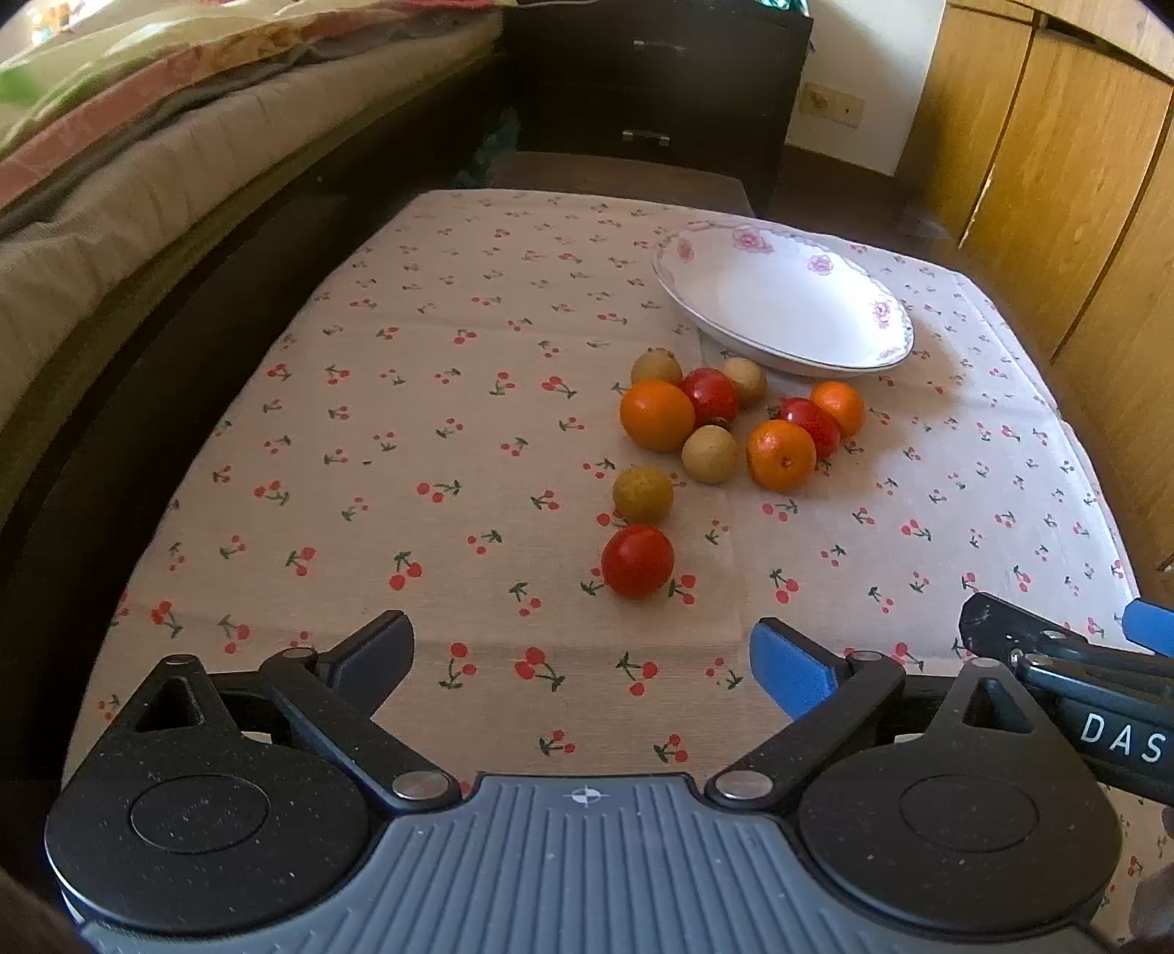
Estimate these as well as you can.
The breadth of the red tomato at (x=637, y=558) is about 0.03 metres.
The image puts the red tomato at (x=637, y=558) at a depth of 0.21 metres.
The image puts the white floral plate at a depth of 0.36 metres.
Looking through the camera, the cherry-print cloth is about 0.25 metres away.
